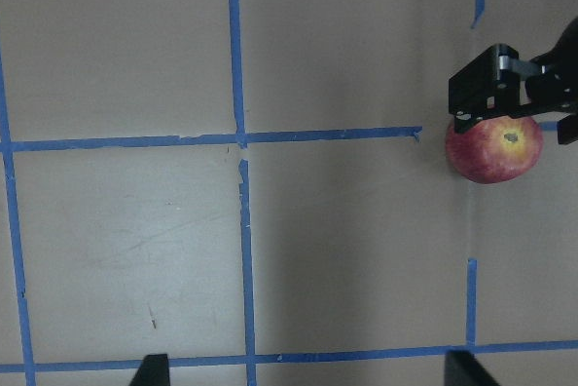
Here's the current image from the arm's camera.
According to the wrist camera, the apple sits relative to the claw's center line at 7 cm up.
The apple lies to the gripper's right.
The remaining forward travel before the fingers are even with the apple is 25 cm.
